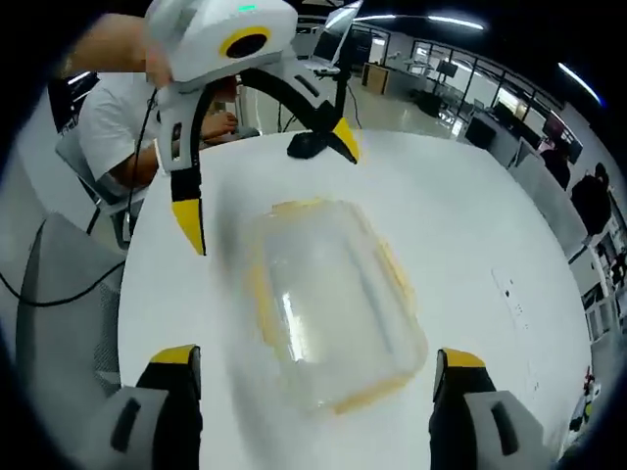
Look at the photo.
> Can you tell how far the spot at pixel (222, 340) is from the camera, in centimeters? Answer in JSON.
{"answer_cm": 18.8}
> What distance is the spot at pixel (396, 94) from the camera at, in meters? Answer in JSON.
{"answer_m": 3.292}
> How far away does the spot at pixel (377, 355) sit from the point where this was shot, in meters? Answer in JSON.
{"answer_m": 0.189}
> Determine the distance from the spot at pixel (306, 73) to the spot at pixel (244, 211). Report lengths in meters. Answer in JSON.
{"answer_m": 0.211}
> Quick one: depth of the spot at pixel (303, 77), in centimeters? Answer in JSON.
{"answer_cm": 11.6}
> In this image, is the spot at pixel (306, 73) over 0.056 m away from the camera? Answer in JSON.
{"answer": true}
